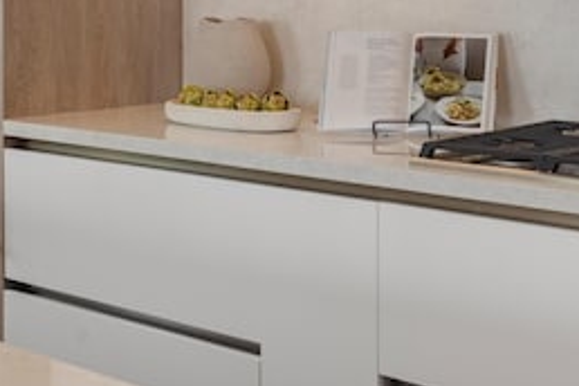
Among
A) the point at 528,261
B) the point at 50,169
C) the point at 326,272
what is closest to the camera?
the point at 528,261

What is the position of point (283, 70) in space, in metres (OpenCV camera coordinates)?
(-0.02, -0.34, 3.41)

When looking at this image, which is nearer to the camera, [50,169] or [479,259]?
[479,259]

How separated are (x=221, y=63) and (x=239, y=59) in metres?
0.05

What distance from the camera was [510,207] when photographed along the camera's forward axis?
7.14ft

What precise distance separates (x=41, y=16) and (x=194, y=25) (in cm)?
50

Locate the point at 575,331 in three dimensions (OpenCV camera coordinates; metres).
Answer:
(0.49, 0.24, 2.08)

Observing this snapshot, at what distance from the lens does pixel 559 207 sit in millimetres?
2064

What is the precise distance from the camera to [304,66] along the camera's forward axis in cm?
335

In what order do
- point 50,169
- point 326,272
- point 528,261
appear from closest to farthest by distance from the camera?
point 528,261 → point 326,272 → point 50,169

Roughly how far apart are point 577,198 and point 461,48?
0.90 m

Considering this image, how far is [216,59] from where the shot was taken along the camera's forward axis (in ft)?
10.7

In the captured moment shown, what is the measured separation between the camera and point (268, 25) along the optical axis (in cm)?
343

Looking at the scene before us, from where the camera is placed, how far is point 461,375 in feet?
7.46

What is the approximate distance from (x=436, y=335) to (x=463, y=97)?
732mm

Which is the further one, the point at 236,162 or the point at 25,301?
the point at 25,301

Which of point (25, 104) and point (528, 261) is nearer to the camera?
point (528, 261)

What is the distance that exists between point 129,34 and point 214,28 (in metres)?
0.36

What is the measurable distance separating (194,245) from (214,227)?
3.2 inches

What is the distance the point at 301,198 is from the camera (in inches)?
100

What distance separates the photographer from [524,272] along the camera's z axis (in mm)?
2146

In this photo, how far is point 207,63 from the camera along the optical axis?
3.28 meters

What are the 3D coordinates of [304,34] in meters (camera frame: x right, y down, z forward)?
(0.04, -0.43, 3.34)
